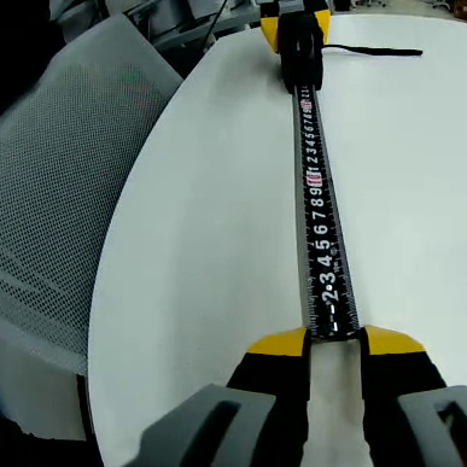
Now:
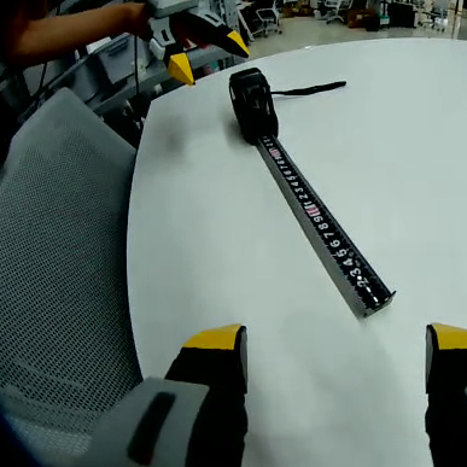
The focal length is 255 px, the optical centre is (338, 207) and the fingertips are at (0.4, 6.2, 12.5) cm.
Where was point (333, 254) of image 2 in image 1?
[311, 242]
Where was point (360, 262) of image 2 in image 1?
[339, 266]
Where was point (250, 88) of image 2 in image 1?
[295, 30]
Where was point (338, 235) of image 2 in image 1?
[329, 221]
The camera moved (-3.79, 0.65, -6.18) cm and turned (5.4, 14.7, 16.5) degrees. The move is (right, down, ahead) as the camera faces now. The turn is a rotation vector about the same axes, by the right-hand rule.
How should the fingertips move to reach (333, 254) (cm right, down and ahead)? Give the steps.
Match in image 1: (311, 242)
Lens distortion: small
Without the rotation = (311, 242) rotated by (-5.4, -14.7, -16.5) degrees = (257, 286)
Shift in x = 257 − 333 = -76 px
Pixels from centre = 257 − 338 = -81 px
Depth = (focal length × move right − pixels from centre × move ahead) / shift = (255 × (-3.79) − (-81) × (-6.18)) / (-76) = (-966.45 − 500.58) / (-76) = -1467.03 / (-76) = 19.3 cm
Right of the camera = (x − centre x) × depth / focal length = (333 − 338) × 19.3 / 255 = -0.4 cm
Down from the camera = (y − centre y) × depth / focal length = (254 − 207) × 19.3 / 255 = 3.6 cm
From the fingertips = (right, down, depth) − fingertips = (-0.4, 3.6, 19.3) − (0.4, 6.2, 12.5) = (-0.8, -2.6, 6.8) cm
Would the fingertips close on that exact spot? no
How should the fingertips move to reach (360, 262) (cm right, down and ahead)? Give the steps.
Match in image 1: (339, 266)
Lens distortion: small
Without the rotation = (339, 266) rotated by (-5.4, -14.7, -16.5) degrees = (294, 300)
Shift in x = 294 − 360 = -66 px
Pixels from centre = 294 − 338 = -44 px
Depth = (focal length × move right − pixels from centre × move ahead) / shift = (255 × (-3.79) − (-44) × (-6.18)) / (-66) = (-966.45 − 271.92) / (-66) = -1238.37 / (-66) = 18.8 cm
Right of the camera = (x − centre x) × depth / focal length = (360 − 338) × 18.8 / 255 = 1.6 cm
Down from the camera = (y − centre y) × depth / focal length = (262 − 207) × 18.8 / 255 = 4.1 cm
From the fingertips = (right, down, depth) − fingertips = (1.6, 4.1, 18.8) − (0.4, 6.2, 12.5) = (1.2, -2.1, 6.3) cm
Would the fingertips close on that exact spot? no
